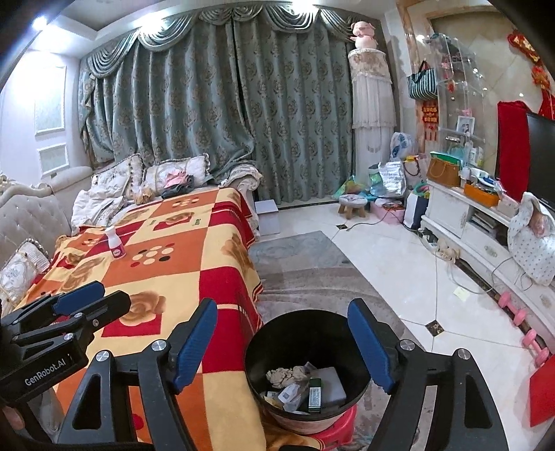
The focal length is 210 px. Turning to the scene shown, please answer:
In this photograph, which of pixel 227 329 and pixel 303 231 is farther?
pixel 303 231

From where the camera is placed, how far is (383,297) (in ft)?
3.229

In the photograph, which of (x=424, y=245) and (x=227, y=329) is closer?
(x=227, y=329)

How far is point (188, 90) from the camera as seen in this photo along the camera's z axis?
1.482m

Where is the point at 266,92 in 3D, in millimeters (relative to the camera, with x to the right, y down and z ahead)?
(-123, -1528, 1724)

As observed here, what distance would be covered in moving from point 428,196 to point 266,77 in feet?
6.164

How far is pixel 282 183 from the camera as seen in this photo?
88.16 inches

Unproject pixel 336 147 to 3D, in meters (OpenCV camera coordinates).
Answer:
(0.642, -1.100, 2.146)

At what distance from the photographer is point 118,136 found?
58.82 inches

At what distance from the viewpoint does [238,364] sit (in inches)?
10.85

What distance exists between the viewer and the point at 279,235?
166.4 centimetres

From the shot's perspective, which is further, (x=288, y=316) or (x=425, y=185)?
(x=425, y=185)

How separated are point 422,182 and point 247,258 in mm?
1733

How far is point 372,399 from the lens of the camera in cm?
55.3

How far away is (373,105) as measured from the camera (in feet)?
5.468

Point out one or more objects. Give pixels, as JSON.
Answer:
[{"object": "ceiling light", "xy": [39, 24]}]

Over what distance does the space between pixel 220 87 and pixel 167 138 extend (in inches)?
27.57

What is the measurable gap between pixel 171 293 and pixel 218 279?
0.112 meters
